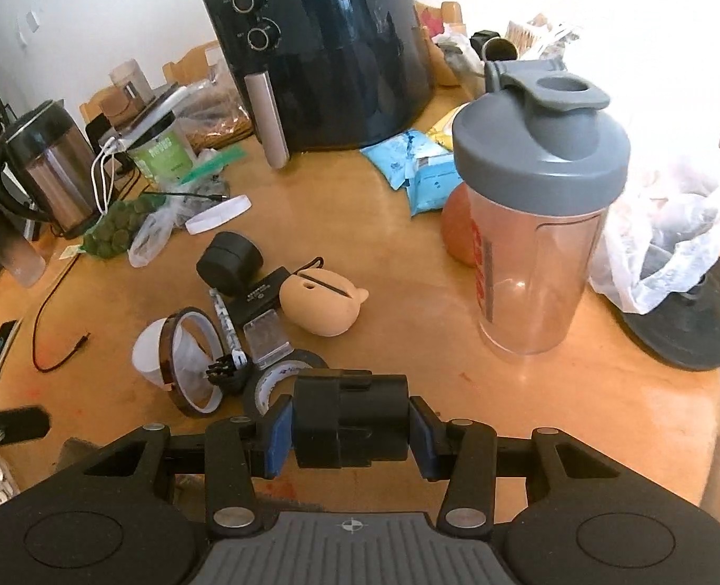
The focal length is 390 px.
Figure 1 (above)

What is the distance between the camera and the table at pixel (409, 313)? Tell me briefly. About 13.0 inches from the camera.
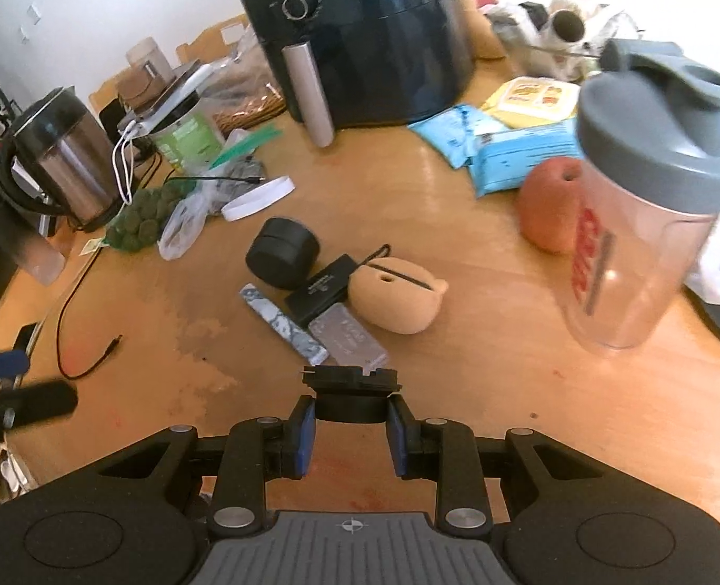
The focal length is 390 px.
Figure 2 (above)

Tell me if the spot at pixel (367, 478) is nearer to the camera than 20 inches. yes
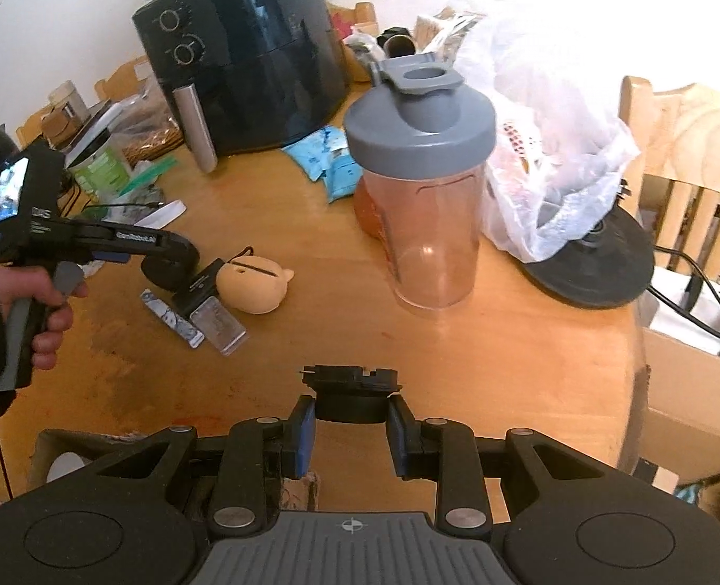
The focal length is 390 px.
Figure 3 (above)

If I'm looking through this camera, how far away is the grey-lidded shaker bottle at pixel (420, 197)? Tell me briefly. Its depth is about 8.8 inches.
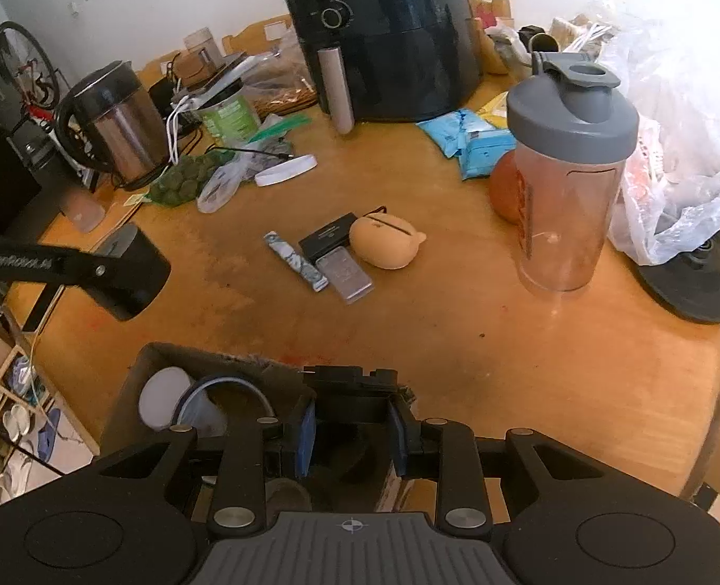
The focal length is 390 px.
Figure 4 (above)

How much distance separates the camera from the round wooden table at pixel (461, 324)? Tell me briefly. 13.0 inches or so.
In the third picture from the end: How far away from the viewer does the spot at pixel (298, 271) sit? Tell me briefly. 13.0 inches or so.
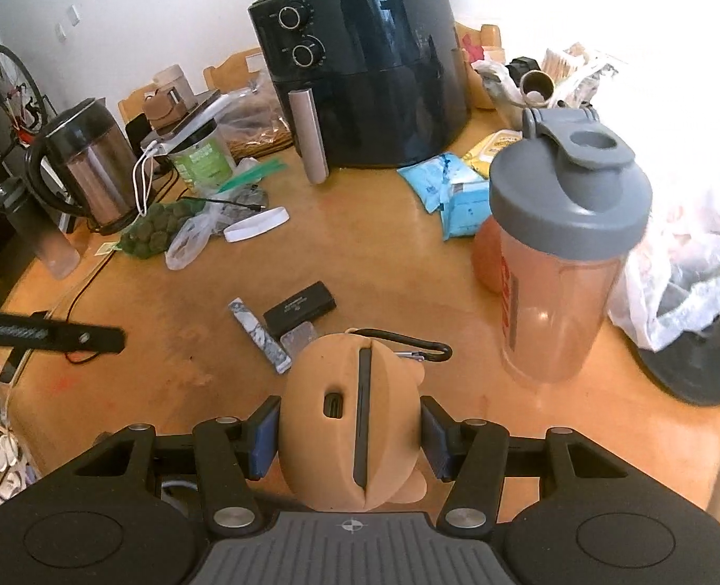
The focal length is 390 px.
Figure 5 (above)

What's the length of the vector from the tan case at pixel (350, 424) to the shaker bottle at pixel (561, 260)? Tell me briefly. It's about 5.3 inches.
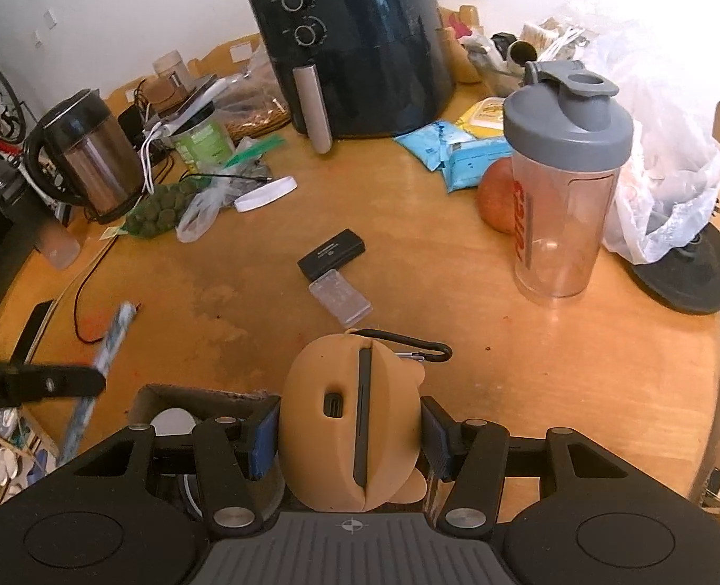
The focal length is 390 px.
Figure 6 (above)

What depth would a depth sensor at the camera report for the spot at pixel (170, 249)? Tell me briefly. It's about 21.0 inches away.
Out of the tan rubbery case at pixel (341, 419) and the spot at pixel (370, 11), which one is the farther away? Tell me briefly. It's the spot at pixel (370, 11).
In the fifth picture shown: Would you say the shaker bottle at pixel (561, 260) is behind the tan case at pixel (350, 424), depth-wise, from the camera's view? yes
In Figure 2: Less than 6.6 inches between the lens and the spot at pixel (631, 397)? no
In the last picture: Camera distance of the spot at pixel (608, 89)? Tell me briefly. 6.6 inches, roughly.
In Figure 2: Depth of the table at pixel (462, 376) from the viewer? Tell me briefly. Roughly 10.5 inches.
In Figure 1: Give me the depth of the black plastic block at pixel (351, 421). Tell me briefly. Maybe 4.5 inches.
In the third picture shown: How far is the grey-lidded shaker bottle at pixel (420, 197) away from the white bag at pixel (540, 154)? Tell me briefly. 10.3 inches
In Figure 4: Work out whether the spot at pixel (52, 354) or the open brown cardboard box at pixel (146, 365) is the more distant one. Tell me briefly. The spot at pixel (52, 354) is deeper.
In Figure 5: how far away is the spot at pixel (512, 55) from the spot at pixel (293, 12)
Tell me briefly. Approximately 16.7 inches.
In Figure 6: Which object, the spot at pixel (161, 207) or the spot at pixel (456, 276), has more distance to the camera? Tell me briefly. Probably the spot at pixel (161, 207).
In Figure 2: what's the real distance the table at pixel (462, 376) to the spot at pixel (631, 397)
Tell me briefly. Straight line: 4.9 inches.
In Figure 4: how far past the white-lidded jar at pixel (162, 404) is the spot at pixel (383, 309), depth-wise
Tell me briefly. Depth difference is 3.6 inches.
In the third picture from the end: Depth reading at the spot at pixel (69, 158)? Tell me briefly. 23.4 inches from the camera.
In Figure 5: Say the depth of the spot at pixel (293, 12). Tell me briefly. Depth: 15.0 inches.
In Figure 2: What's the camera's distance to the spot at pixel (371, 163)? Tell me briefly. Approximately 17.4 inches.
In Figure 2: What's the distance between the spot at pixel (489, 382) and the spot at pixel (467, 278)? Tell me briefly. Best guess: 3.6 inches.
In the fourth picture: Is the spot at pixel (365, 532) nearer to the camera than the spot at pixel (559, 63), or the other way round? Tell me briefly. Looks like the spot at pixel (365, 532).
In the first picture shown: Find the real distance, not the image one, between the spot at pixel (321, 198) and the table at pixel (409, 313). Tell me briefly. Close to 8.2 inches.
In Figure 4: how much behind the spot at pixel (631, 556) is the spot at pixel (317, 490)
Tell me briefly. by 8.5 inches
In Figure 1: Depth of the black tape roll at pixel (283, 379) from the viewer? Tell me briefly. I'd estimate 12.4 inches.
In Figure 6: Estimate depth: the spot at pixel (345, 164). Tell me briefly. The depth is 21.7 inches.
